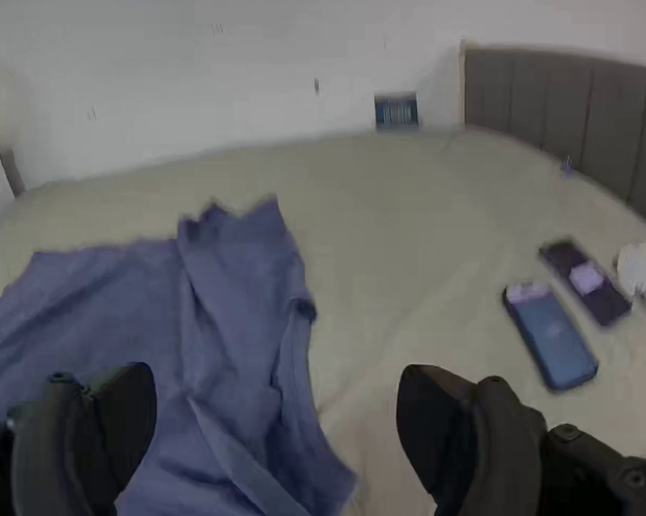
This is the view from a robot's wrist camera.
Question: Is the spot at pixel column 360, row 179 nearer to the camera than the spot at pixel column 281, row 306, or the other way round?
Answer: spot at pixel column 281, row 306

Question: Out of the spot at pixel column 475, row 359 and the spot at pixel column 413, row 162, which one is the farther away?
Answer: spot at pixel column 413, row 162

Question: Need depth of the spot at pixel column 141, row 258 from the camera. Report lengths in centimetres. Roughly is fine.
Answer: 43

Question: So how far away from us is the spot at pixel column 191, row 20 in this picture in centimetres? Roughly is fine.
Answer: 80

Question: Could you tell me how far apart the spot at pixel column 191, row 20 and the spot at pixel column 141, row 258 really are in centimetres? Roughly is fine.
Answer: 97

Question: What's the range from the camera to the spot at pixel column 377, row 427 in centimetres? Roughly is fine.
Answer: 23

